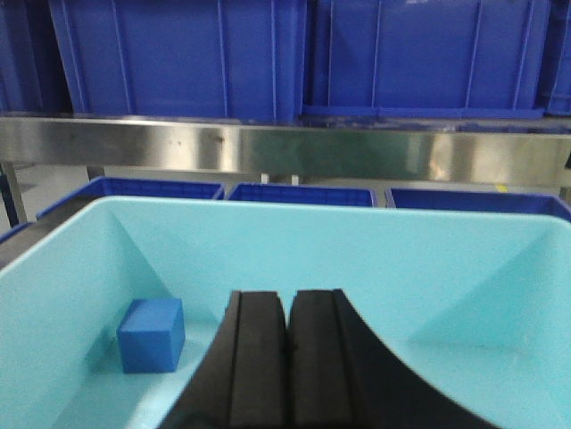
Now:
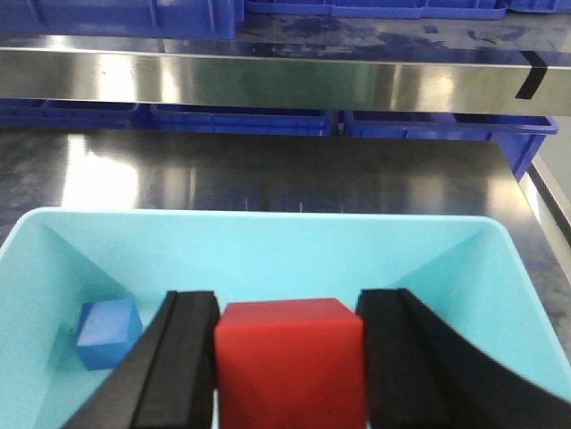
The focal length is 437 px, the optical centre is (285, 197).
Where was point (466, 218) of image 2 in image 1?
[527, 217]
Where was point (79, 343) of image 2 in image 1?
[120, 327]
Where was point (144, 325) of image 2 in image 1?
[184, 339]
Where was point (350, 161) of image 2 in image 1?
hidden
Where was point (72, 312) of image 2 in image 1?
[116, 319]
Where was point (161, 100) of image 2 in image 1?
[227, 169]
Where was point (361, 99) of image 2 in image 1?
[411, 169]
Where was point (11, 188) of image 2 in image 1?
hidden
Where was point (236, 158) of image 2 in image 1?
hidden
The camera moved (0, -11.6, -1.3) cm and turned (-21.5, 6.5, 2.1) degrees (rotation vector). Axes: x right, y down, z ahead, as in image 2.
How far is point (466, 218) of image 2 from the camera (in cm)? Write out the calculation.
In image 1: (527, 217)
Lens distortion: small
Without the rotation = (527, 217) rotated by (21.5, -6.5, -2.1) degrees = (475, 43)
Parallax in y = 43 - 218 = -175 px
Pixels from centre = 43 - 197 = -154 px
Depth = (focal length * move down - pixels from centre * move ahead) / parallax = (437 * (-11.6) - (-154) * (-1.3)) / (-175) = (-5069.2 - 200.2) / (-175) = -5269.4 / (-175) = 30.1 cm
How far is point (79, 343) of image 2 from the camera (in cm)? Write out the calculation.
In image 1: (120, 327)
Lens distortion: small
Without the rotation = (120, 327) rotated by (21.5, -6.5, -2.1) degrees = (71, 168)
Parallax in y = 168 - 343 = -175 px
Pixels from centre = 168 - 197 = -29 px
Depth = (focal length * move down - pixels from centre * move ahead) / parallax = (437 * (-11.6) - (-29) * (-1.3)) / (-175) = (-5069.2 - 37.7) / (-175) = -5106.9 / (-175) = 29.2 cm
